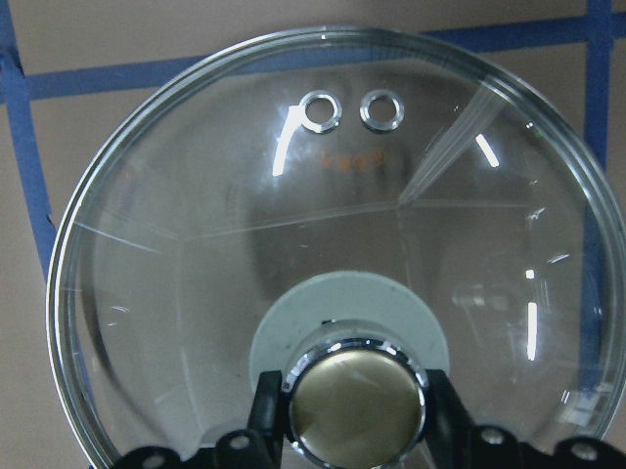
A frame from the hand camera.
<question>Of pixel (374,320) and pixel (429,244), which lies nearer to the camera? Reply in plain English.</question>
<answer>It looks like pixel (374,320) is nearer.</answer>
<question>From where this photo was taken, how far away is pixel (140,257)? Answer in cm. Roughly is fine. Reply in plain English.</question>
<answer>It's about 19 centimetres away.</answer>
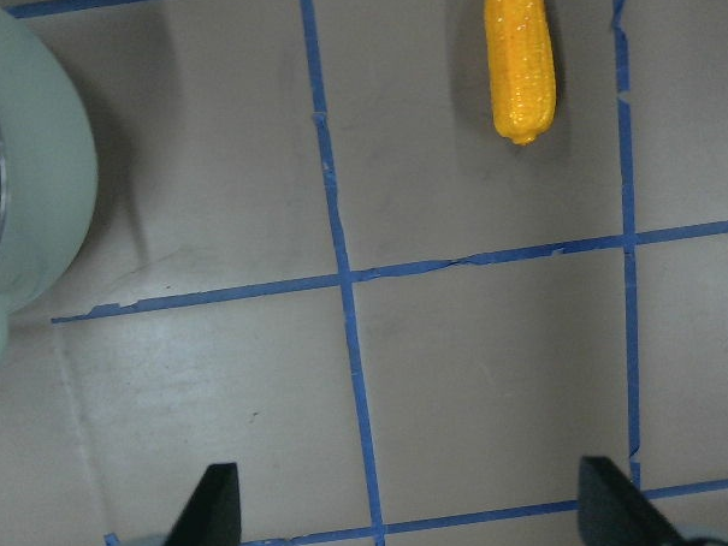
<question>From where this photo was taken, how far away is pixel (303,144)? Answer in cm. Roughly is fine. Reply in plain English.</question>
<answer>It's about 44 centimetres away.</answer>
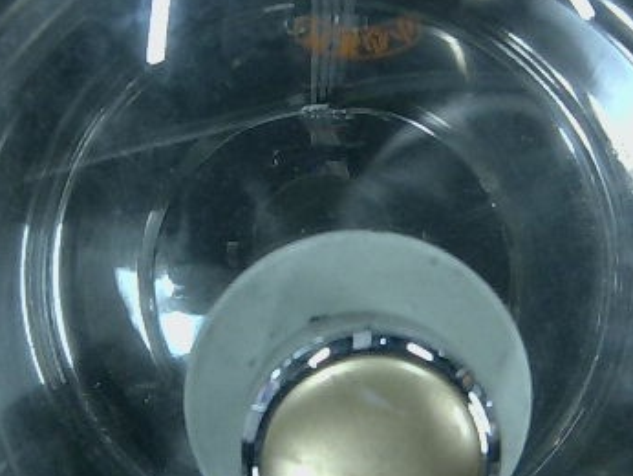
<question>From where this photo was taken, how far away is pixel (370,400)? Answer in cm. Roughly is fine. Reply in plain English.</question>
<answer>It's about 14 centimetres away.</answer>
